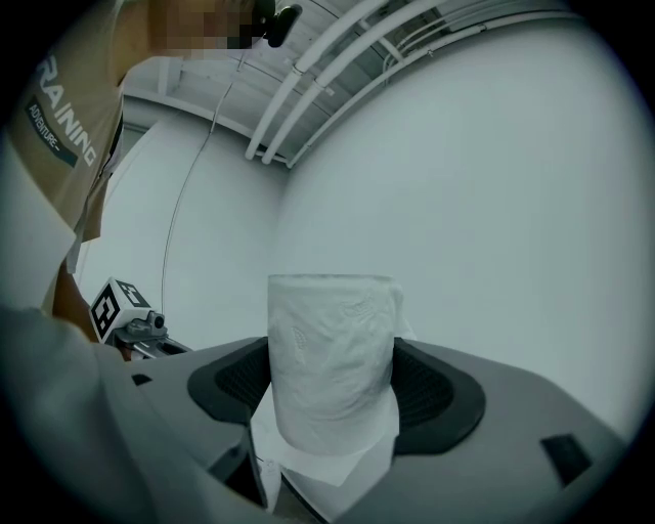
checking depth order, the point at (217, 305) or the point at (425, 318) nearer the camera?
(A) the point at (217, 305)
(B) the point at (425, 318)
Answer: B
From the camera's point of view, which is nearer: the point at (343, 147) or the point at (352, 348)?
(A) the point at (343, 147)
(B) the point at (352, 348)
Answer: B
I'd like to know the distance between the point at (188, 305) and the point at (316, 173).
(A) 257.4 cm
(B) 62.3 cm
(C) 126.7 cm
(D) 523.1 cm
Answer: C
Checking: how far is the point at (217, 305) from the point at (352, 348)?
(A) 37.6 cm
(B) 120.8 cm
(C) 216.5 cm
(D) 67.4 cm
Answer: B
